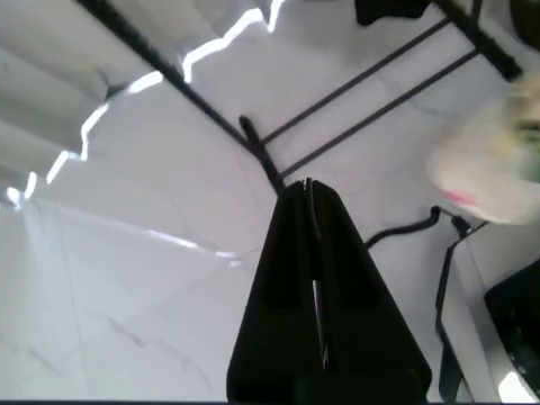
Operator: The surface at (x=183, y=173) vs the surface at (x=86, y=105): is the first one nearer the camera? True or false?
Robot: true
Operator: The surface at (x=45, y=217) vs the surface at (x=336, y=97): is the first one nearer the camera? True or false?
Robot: false
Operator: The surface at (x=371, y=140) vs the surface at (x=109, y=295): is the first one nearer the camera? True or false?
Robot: true
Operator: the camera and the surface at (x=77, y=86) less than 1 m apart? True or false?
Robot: false
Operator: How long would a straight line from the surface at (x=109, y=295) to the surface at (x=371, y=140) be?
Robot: Roughly 1.02 m in a straight line.
